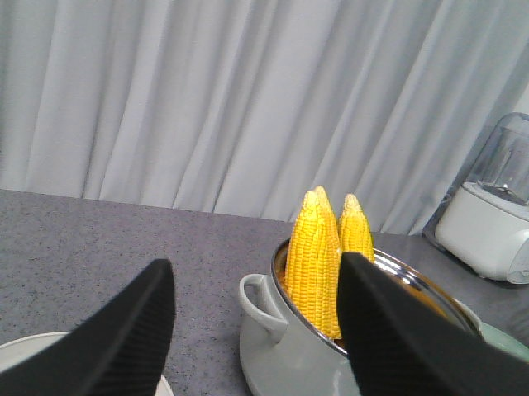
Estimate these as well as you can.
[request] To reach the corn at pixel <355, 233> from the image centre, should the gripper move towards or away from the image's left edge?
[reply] away from
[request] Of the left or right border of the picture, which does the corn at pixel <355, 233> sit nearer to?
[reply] right
